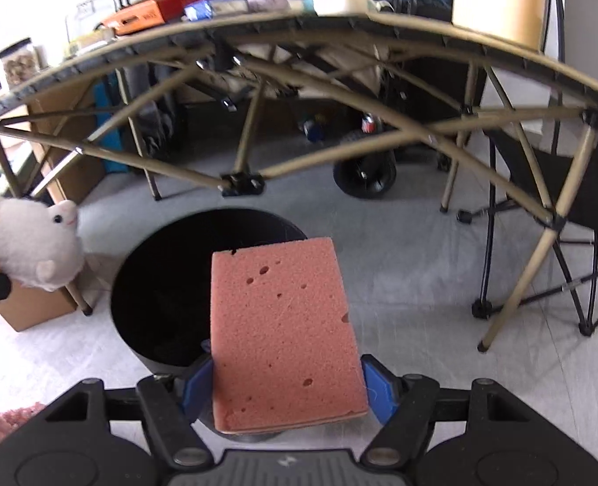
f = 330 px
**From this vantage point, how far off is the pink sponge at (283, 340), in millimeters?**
about 136 mm

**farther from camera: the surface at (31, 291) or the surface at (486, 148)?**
the surface at (486, 148)

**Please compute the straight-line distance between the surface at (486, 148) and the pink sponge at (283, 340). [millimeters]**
about 1348 mm

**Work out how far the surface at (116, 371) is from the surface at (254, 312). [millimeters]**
about 532 mm

